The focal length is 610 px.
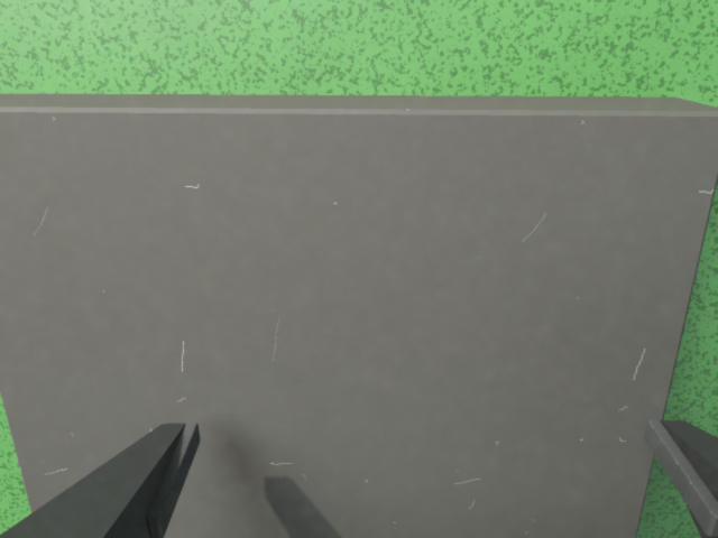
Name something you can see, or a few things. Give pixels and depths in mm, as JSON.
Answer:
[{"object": "box", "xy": [353, 303], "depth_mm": 119}]

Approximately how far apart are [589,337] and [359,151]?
5.9 cm

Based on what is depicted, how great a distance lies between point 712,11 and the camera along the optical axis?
120mm

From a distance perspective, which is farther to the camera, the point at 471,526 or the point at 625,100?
the point at 471,526

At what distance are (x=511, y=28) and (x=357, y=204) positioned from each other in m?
0.049

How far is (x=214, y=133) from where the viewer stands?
4.24 inches

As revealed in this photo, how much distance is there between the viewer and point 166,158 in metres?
0.110

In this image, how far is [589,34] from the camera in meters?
0.122

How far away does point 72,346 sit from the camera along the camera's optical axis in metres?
0.125

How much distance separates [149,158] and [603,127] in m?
0.081

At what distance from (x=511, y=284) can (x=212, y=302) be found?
0.192 ft

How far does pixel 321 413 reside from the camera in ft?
0.424

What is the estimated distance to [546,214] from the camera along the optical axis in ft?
0.365

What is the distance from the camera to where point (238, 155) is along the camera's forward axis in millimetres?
109

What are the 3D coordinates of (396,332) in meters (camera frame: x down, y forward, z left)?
(0.013, 0.121, -0.008)

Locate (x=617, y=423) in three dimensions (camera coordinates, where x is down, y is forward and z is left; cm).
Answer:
(3.3, 12.8, -5.5)
